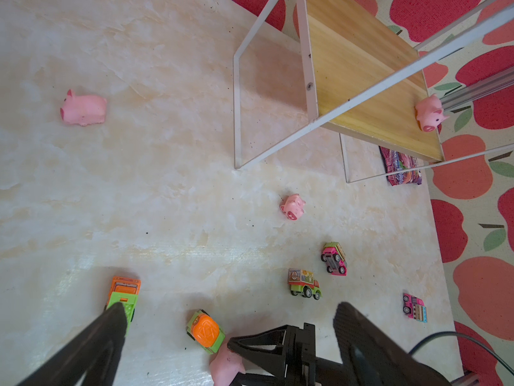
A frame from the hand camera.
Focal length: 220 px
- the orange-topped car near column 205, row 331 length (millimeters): 45
